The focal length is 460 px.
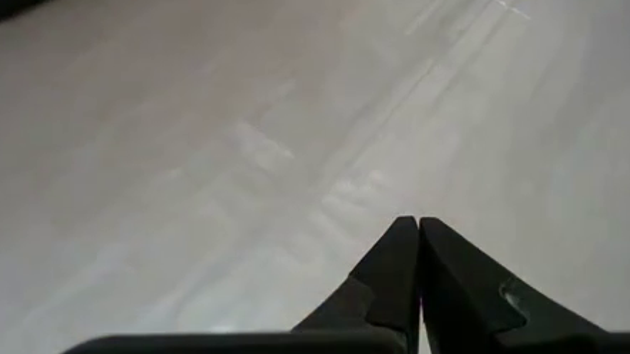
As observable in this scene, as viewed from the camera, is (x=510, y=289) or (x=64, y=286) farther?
(x=64, y=286)

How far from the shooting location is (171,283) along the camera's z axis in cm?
25.2

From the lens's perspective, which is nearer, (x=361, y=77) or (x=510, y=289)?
(x=510, y=289)

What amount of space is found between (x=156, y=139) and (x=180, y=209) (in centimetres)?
5.1

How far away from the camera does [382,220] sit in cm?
28.1

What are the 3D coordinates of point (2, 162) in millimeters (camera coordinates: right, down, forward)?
(-171, -9, 278)

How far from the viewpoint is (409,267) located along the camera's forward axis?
7.8 cm

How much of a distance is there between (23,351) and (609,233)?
0.339 m

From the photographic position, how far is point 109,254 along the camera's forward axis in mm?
257

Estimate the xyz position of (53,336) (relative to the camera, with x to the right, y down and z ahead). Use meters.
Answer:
(-0.121, 0.074, 0.235)

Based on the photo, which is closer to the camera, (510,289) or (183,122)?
(510,289)

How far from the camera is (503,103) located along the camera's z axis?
34.0 centimetres

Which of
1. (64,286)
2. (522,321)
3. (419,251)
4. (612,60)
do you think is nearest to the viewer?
(522,321)

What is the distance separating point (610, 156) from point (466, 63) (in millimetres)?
132

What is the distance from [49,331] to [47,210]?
0.065 meters

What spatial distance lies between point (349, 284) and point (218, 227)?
0.206 metres

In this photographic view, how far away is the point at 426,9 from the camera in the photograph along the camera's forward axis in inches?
15.20

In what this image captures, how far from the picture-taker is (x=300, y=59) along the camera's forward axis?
13.36 inches

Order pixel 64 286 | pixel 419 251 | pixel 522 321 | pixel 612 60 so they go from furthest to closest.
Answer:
pixel 612 60, pixel 64 286, pixel 419 251, pixel 522 321

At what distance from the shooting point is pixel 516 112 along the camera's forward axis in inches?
13.28

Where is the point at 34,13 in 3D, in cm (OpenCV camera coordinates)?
(-18.9, -11.1, 33.4)

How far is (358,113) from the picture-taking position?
321mm

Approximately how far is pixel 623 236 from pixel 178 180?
29.1cm
